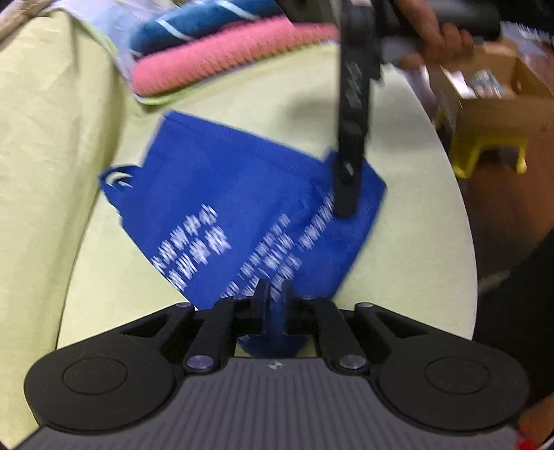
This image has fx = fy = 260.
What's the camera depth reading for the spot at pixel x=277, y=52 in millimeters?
393

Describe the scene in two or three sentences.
A blue cloth with white markings lies on a pale surface, with a black gripper in the foreground and another black device reaching in from the top right, where a hand is visible. Rolled pink and blue fabrics sit at the far edge of the surface. On the right, an open brown box and yellow legs can be seen above a brown floor.

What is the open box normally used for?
It is normally used for storing or carrying things.

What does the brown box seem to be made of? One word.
Cardboard

